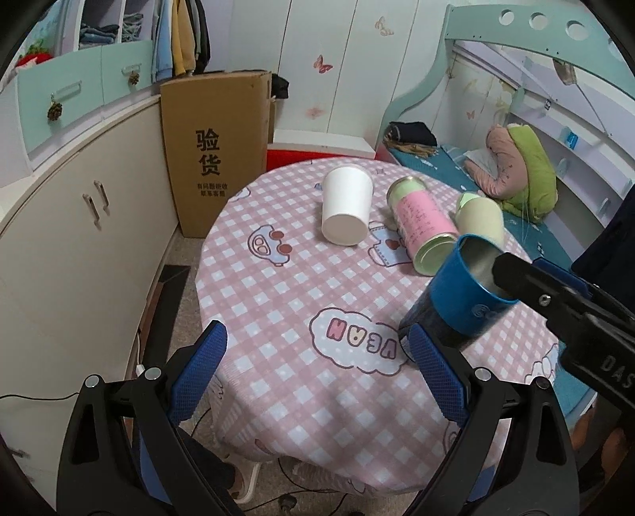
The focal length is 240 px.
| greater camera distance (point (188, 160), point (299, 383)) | Point (188, 160) |
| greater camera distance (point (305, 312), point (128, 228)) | Point (128, 228) |
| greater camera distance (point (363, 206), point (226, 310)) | Point (363, 206) |
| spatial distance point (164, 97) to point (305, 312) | 101.8 centimeters |
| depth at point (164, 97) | 67.5 centimeters |
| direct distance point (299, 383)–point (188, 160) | 106.6 centimeters |
